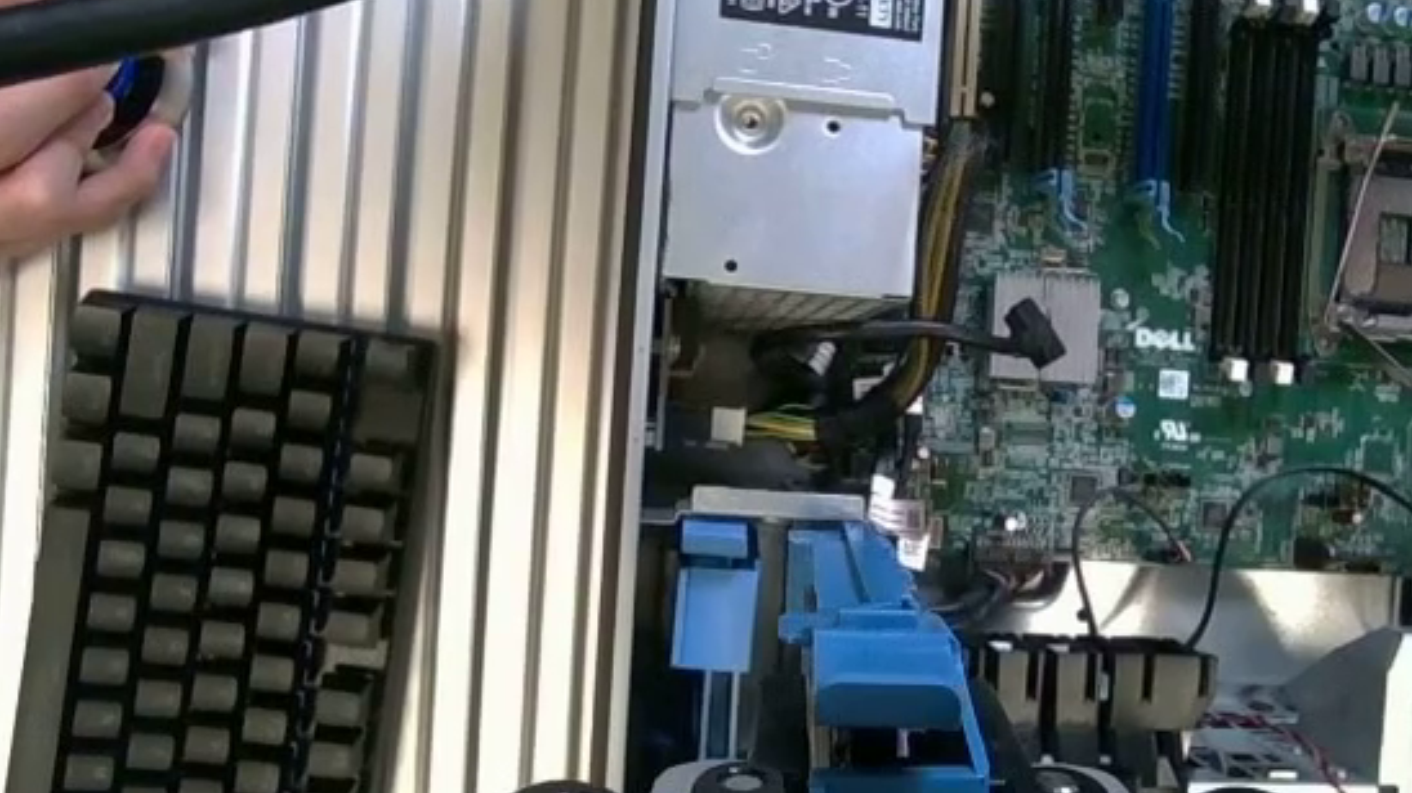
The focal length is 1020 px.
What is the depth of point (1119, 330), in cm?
41.9
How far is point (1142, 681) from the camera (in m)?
0.343
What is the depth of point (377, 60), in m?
0.397
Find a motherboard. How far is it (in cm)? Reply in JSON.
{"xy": [1238, 83], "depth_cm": 41.7}
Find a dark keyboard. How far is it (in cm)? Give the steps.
Position in the image: (235, 454)
Edges: (27, 659), (379, 709)
Span in the image = √((379 − 27)² + (709 − 659)²) = 356 px
Real span ≈ 12.2 cm
Depth = focal length × real span ÷ span in the image = 1020 × 12.2 ÷ 356 = 35.0 cm
